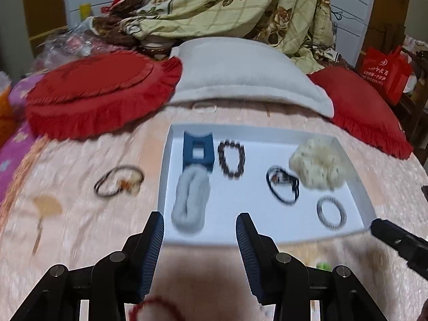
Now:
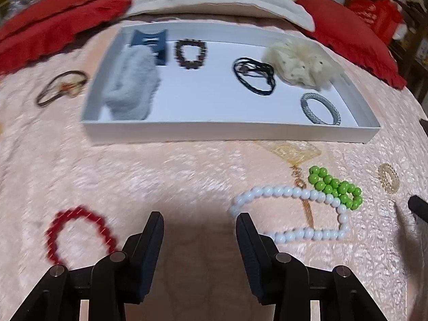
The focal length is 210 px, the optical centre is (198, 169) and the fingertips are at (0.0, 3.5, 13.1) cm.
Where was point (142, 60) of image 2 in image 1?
[201, 184]
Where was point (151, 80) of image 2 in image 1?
[206, 198]
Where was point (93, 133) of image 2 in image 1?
[165, 245]
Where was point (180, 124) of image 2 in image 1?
[232, 245]
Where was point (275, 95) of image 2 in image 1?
[298, 203]
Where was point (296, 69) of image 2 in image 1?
[316, 177]
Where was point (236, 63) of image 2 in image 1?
[269, 173]
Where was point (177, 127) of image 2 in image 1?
[229, 246]
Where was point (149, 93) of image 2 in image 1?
[204, 209]
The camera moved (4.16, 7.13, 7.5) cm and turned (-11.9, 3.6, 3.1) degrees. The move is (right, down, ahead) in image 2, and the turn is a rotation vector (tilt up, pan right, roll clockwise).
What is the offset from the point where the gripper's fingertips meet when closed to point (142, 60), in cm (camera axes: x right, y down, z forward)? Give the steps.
Match in image 1: (201, 184)
Lens distortion: too large to triangulate
Estimated depth ≈ 17.9 cm
Right of the camera ≈ -5.4 cm
Down from the camera ≈ -10.5 cm
Offset = (right, down, depth) - fingertips = (-5.4, -10.5, 17.9) - (0.0, 3.5, 13.1) = (-5.4, -14.0, 4.8) cm
Between the fingers? no
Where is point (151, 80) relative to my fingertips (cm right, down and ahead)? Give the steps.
Match in image 1: (206, 198)
Lens distortion: too large to triangulate
Estimated depth ≈ 19.8 cm
Right of the camera ≈ -4.8 cm
Down from the camera ≈ -9.1 cm
Offset = (right, down, depth) - fingertips = (-4.8, -9.1, 19.8) - (0.0, 3.5, 13.1) = (-4.8, -12.6, 6.7) cm
Between the fingers? no
